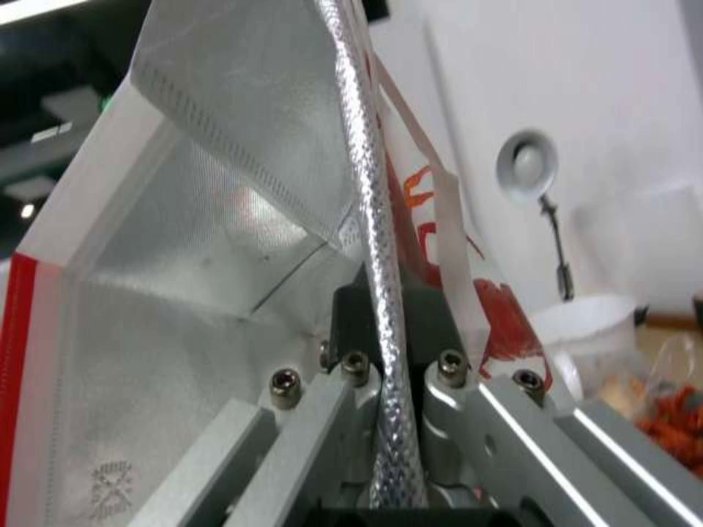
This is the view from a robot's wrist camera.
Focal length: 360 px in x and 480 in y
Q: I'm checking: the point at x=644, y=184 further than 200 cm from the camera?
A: no
